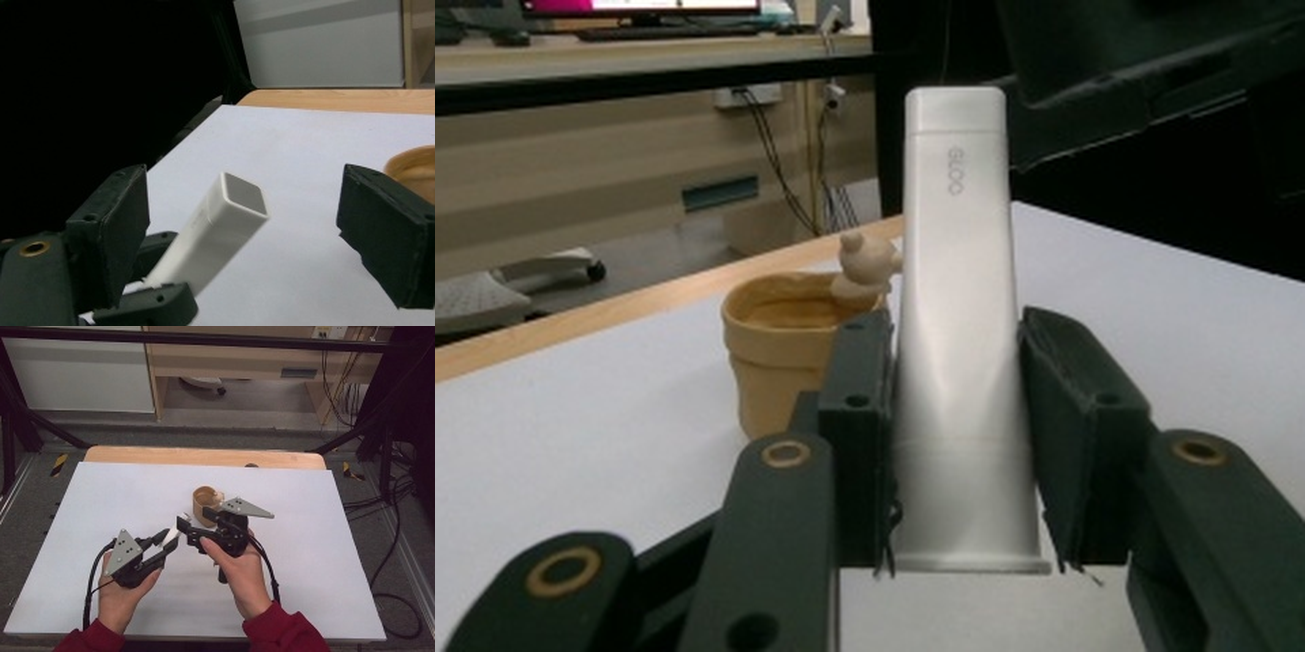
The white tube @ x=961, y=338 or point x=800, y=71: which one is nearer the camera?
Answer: the white tube @ x=961, y=338
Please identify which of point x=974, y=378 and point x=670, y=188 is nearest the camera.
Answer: point x=974, y=378
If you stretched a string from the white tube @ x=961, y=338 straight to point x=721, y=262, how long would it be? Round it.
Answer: 2.1 m
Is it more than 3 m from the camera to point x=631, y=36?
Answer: no
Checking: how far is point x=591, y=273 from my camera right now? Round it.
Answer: 1.9 m
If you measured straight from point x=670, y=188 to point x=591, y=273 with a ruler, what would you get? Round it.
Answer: 0.6 m
